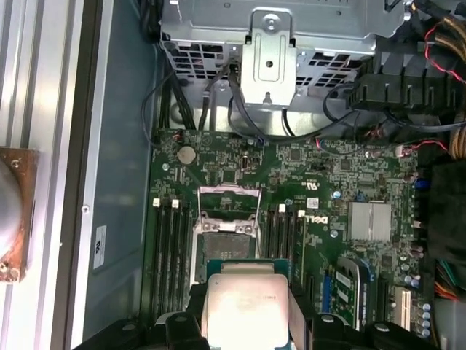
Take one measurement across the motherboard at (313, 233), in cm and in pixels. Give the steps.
Actual span ≈ 30.3 cm
Opposite edges: (147, 222), (415, 241)
Span in the image = √((415 − 147)² + (241 − 222)²) = 269 px
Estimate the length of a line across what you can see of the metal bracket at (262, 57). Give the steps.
Actual span ≈ 4.7 cm
Opposite edges: (243, 56), (296, 59)
Span in the image = √((296 − 243)² + (59 − 56)²) = 53 px
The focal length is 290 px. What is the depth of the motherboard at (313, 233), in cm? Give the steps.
Depth = focal length × actual span ÷ span in the image = 290 × 30.3 ÷ 269 = 32.7 cm
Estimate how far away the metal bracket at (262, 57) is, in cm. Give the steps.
Depth = focal length × actual span ÷ span in the image = 290 × 4.7 ÷ 53 = 25.7 cm
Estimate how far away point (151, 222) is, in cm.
32.3
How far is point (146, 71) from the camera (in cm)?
29.6
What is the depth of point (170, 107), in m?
0.349
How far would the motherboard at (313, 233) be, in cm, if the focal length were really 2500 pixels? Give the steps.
Depth = focal length × actual span ÷ span in the image = 2500 × 30.3 ÷ 269 = 281.6 cm
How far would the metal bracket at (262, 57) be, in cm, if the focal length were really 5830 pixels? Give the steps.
Depth = focal length × actual span ÷ span in the image = 5830 × 4.7 ÷ 53 = 517.0 cm
